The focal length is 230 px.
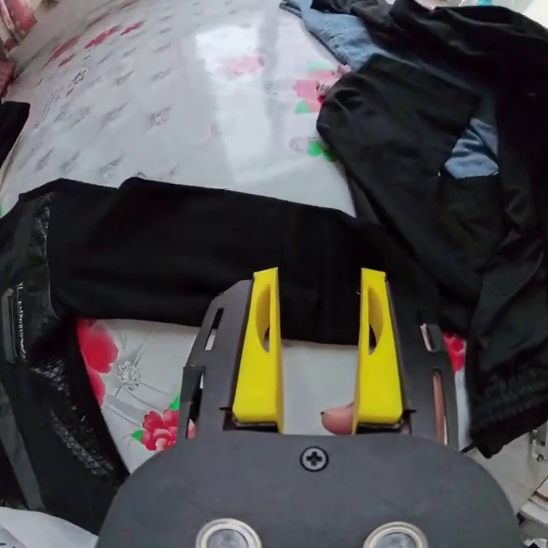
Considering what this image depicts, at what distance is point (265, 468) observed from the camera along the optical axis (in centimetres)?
4.2

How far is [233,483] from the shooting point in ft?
0.129

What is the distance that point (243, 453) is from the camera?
4.5 centimetres

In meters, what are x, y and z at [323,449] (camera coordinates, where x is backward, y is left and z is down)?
(-0.044, -0.010, 0.040)

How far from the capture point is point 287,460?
43mm

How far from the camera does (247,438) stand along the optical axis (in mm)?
48

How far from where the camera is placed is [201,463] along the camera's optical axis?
44 millimetres

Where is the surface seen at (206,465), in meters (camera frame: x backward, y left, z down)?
(-0.043, 0.017, 0.044)

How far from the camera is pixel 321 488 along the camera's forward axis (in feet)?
0.120

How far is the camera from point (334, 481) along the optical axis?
37mm

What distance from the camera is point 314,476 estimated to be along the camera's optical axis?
3.9 cm
